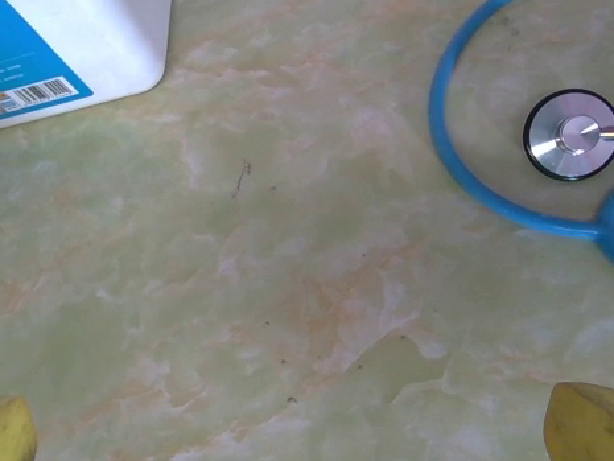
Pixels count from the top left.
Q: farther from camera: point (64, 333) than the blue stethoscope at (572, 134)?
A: Yes.
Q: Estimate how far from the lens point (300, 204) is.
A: 30.1cm.
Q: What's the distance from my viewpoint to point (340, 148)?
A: 31.0cm.
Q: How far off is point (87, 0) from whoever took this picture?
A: 28.4cm.
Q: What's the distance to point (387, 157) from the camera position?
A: 30.0cm.
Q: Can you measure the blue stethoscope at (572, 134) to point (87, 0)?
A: 27.2cm.
